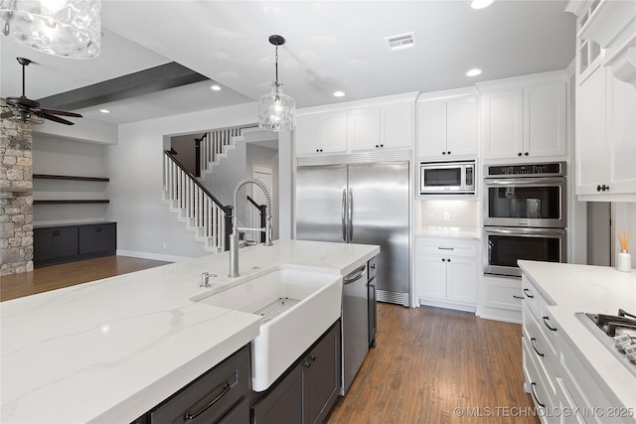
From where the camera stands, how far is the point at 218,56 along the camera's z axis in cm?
286

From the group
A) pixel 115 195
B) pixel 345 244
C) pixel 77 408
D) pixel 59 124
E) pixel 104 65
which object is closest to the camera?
pixel 77 408

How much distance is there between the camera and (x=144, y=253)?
6.82 m

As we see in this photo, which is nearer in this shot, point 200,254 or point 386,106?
point 386,106

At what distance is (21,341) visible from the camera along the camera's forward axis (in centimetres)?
91

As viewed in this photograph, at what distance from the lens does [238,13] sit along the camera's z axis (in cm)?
220

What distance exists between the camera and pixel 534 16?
2.21 metres

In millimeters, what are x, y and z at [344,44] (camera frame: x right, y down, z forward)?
(230, -1464, 2625)

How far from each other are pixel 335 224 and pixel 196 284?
2.81 m

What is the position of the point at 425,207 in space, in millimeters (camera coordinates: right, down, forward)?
(1514, -70, 4227)

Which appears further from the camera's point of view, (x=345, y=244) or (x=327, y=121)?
(x=327, y=121)

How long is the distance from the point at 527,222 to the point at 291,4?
312 cm

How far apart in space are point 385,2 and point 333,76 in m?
1.27

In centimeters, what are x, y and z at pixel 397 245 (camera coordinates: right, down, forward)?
(101, 43, 386)

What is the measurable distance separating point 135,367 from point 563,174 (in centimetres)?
388

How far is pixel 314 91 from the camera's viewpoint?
3783 millimetres

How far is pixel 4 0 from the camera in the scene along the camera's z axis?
1.23 meters

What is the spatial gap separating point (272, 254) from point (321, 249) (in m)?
0.44

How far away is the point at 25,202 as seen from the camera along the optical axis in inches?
215

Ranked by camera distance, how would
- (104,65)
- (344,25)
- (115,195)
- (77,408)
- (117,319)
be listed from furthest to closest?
(115,195)
(104,65)
(344,25)
(117,319)
(77,408)

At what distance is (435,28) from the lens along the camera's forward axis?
238cm

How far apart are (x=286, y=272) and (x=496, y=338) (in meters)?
2.32

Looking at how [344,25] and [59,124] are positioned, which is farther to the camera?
[59,124]
